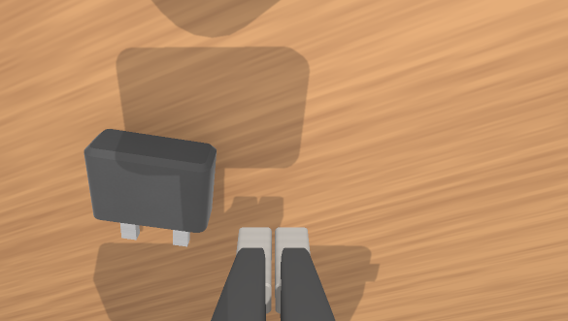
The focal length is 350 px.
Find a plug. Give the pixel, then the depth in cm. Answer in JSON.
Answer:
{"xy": [150, 182], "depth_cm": 12.4}

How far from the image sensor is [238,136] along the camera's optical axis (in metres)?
0.134

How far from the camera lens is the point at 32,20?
0.110 m

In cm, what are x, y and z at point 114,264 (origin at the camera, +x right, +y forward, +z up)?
(-8.6, 17.7, -5.2)

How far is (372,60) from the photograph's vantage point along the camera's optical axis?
11.7 cm

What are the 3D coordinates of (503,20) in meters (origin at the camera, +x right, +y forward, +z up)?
(0.069, 0.109, 0.044)

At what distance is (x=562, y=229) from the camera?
0.159 meters

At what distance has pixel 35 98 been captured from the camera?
4.95 inches

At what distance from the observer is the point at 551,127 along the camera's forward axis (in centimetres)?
13.0

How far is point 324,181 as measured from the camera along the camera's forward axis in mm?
146

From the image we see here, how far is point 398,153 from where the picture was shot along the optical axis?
5.42 inches
